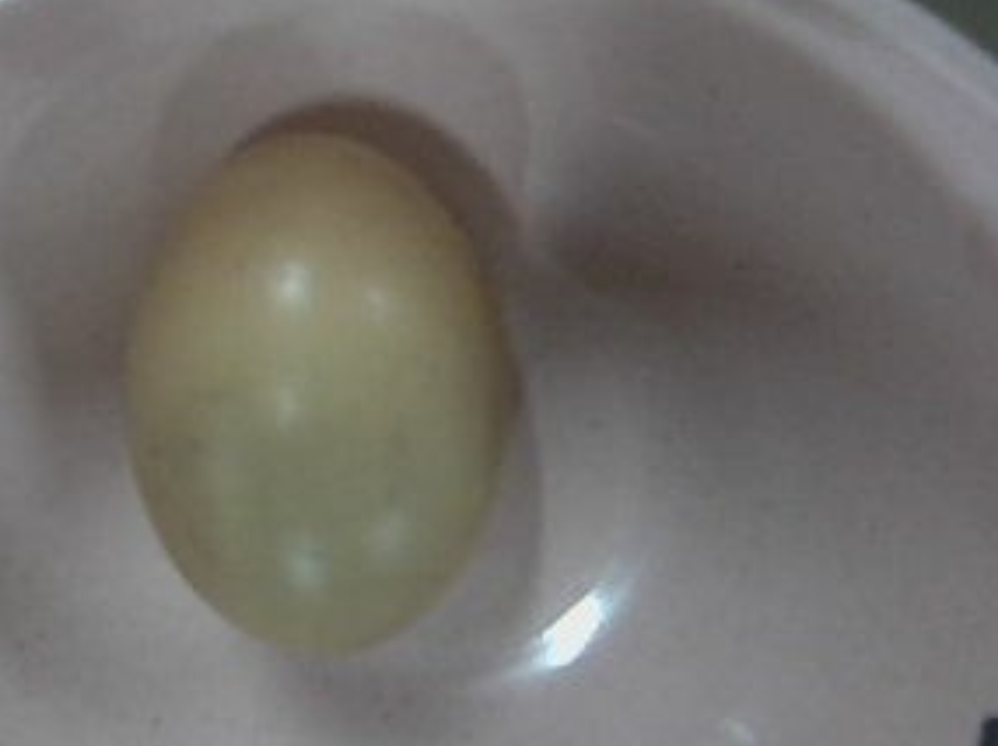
Jaw opening for the egg @ (320, 394), in centimeters?
4.2
